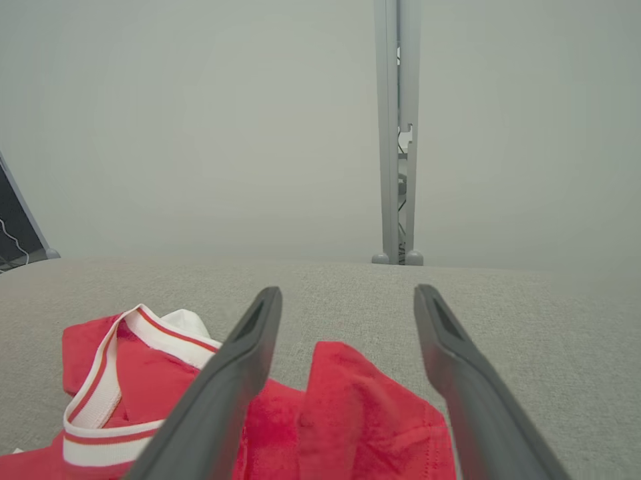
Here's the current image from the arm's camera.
Is the gap between the camera and the garment at (x=350, y=400) smaller than 63 mm? (yes/no)
no

How far away does the surface at (x=629, y=64) sit from the point where this was shot?
488 mm

How far back from the lens is the surface at (x=49, y=214)?
957 mm

What distance is the surface at (x=467, y=215) from the camera at?
660 mm

what's the real distance the surface at (x=129, y=319) to the garment at (x=350, y=400)
208 mm

Tell me how far into the scene the surface at (x=129, y=319) sits, measured from the camera.
271 mm

